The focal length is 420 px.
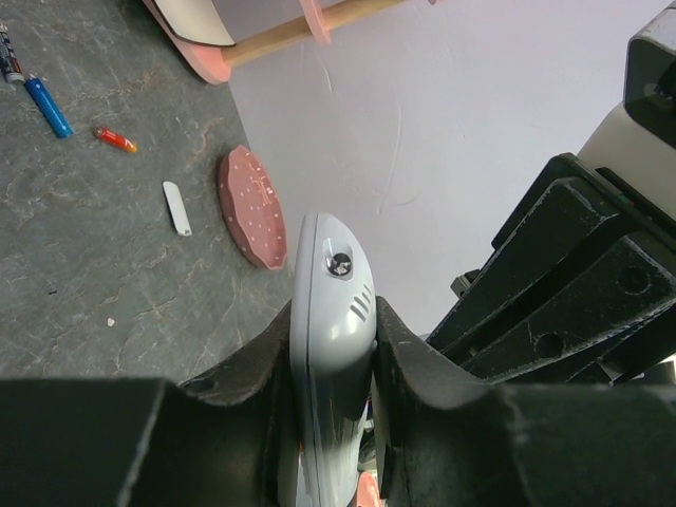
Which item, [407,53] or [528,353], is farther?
[407,53]

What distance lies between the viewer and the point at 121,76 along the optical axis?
0.415 metres

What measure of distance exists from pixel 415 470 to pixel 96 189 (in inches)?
14.30

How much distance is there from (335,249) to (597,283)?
0.083 meters

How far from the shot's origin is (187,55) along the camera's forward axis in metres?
0.537

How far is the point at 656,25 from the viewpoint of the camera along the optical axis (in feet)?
0.338

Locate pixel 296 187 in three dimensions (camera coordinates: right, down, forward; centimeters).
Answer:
(-9.2, -12.7, 78.8)

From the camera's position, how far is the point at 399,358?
9.0 cm

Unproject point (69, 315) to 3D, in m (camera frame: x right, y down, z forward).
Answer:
(-0.191, 0.042, 0.284)

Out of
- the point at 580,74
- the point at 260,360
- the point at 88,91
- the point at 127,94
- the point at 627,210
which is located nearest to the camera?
the point at 260,360

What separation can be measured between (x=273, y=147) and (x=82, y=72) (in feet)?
1.380

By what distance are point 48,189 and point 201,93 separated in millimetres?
351

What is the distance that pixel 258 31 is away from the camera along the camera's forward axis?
71.5cm

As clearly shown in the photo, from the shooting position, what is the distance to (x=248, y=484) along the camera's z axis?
66 millimetres

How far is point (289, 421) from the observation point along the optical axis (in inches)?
3.81

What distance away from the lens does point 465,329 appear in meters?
0.154

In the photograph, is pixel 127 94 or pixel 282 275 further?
pixel 282 275

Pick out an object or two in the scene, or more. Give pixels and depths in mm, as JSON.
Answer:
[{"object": "pink plate", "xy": [251, 206], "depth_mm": 643}, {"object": "slim white remote control", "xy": [176, 209], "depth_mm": 446}, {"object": "blue battery", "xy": [49, 106], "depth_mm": 304}]
